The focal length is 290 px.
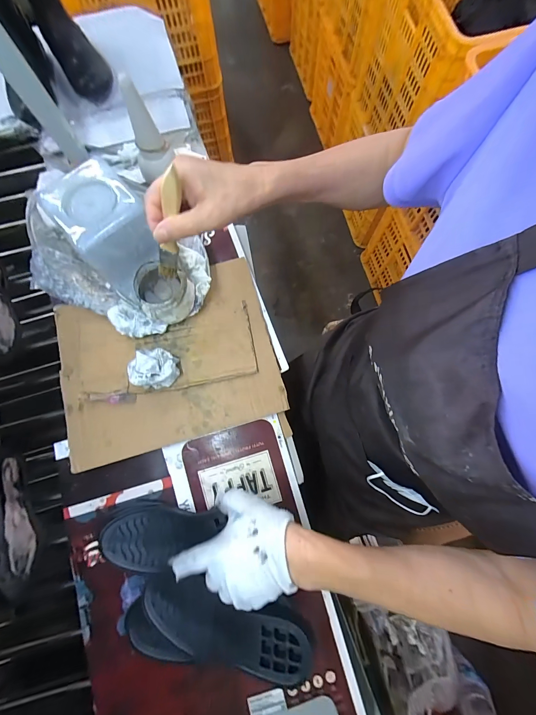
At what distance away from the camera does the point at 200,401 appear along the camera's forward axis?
1.393 feet

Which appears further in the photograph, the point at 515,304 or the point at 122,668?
the point at 122,668

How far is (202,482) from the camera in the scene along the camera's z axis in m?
0.416

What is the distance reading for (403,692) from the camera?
0.885 metres

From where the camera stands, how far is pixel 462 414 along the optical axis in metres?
0.199

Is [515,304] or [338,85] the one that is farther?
[338,85]

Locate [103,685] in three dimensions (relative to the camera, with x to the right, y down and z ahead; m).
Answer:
(-0.227, 0.452, 0.402)

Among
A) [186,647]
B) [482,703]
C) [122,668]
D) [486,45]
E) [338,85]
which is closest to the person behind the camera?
[186,647]

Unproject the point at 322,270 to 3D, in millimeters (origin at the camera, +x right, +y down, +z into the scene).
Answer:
(251, -405, 1352)

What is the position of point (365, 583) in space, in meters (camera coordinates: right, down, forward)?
(0.094, 0.216, 0.279)

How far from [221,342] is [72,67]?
588 mm

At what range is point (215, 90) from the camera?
44.00 inches

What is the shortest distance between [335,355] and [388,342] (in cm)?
20.7

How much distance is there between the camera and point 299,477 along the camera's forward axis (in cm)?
42.5

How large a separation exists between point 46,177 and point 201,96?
3.178ft

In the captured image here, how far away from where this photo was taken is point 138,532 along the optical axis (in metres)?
0.394

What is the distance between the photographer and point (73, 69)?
1.748 feet

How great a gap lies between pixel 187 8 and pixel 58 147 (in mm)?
791

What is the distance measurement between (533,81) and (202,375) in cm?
40.8

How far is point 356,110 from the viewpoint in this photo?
1.044m

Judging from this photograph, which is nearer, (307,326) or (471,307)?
(471,307)

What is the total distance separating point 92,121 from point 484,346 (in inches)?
30.69

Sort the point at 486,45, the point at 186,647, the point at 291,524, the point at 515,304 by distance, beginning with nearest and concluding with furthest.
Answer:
1. the point at 515,304
2. the point at 291,524
3. the point at 186,647
4. the point at 486,45
